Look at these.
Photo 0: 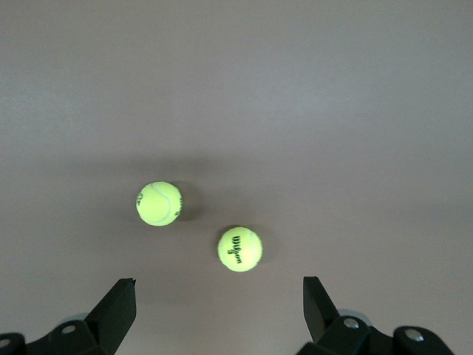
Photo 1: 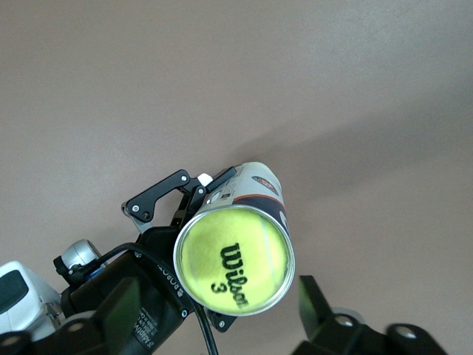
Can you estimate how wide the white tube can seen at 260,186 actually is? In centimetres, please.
~6.8 cm
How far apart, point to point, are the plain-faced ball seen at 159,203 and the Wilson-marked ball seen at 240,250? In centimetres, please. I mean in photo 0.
~13.8 cm
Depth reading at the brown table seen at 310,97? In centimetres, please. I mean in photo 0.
~43.5 cm
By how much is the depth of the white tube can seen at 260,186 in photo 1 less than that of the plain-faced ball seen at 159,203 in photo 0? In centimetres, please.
20.6 cm
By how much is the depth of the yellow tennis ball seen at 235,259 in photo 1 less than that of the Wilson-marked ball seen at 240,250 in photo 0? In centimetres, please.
25.9 cm
